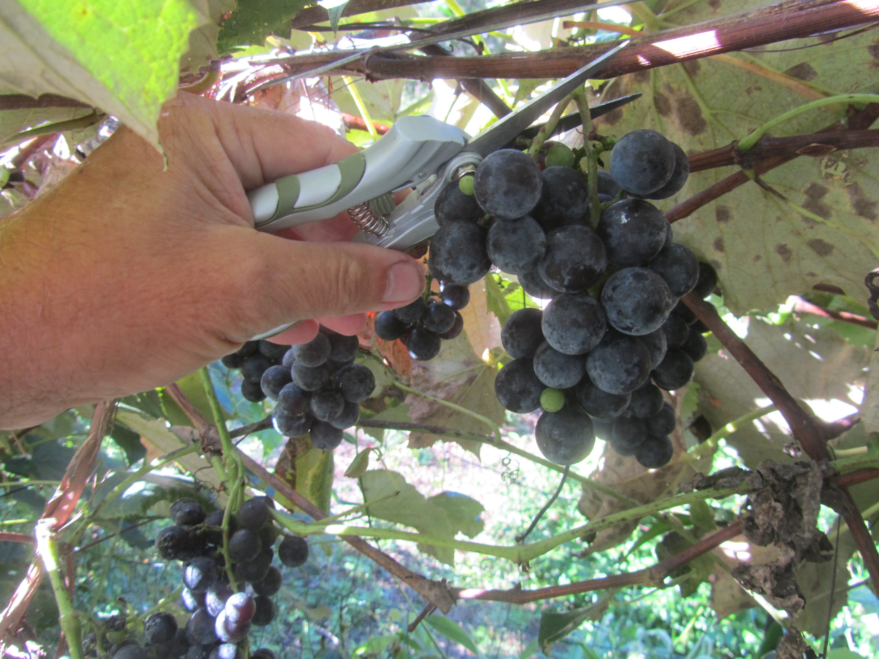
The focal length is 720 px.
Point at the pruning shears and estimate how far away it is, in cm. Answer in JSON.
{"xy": [408, 168], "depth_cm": 26.2}
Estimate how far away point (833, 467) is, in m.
0.281
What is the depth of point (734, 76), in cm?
33.7
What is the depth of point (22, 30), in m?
0.146
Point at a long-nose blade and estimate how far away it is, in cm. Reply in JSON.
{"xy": [536, 107], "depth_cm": 25.1}
